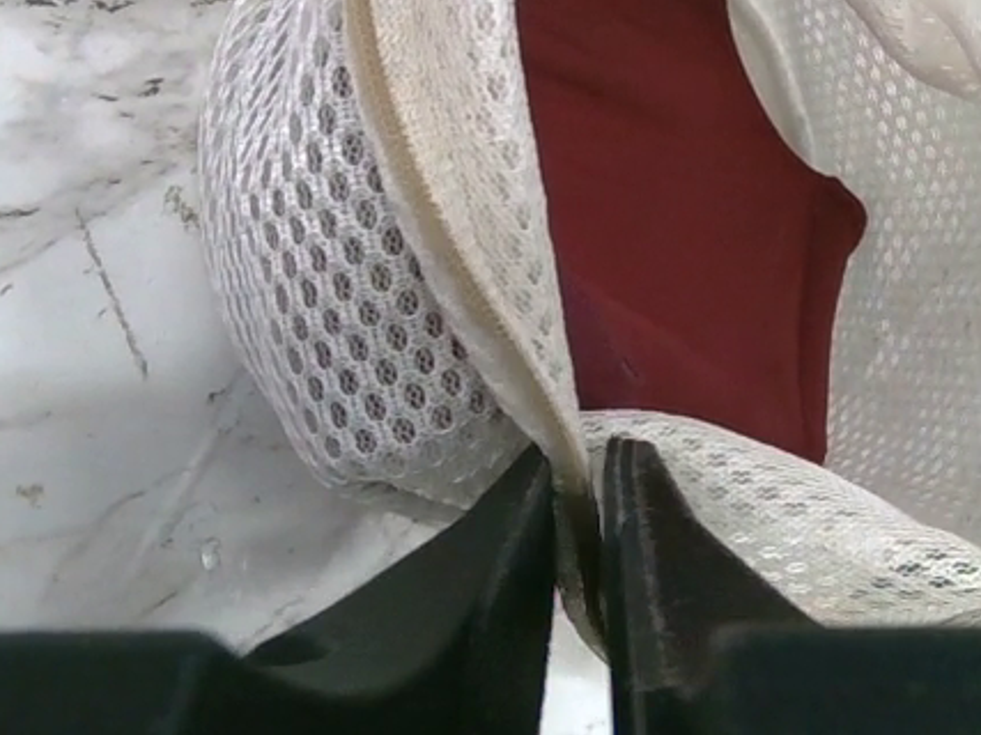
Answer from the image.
If someone accidentally deleted half the image and the part of the laundry bag at (963, 373) vanished, which half went, left or right? right
Looking at this photo directly, which side of the picture is the dark red garment at (706, 235) on, right or left? right
